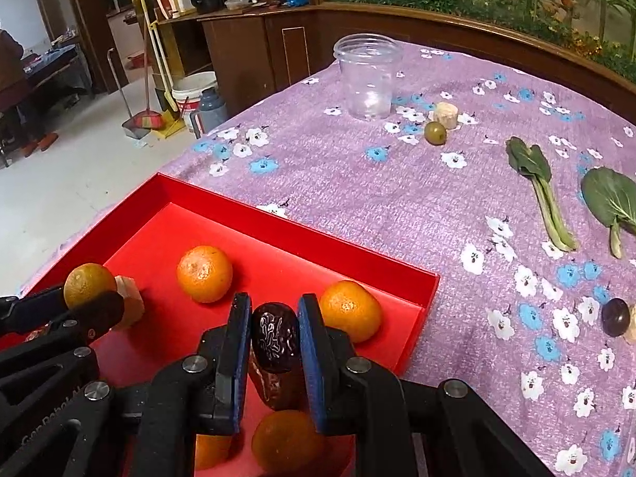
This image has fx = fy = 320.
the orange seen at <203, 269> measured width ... 0.03 metres
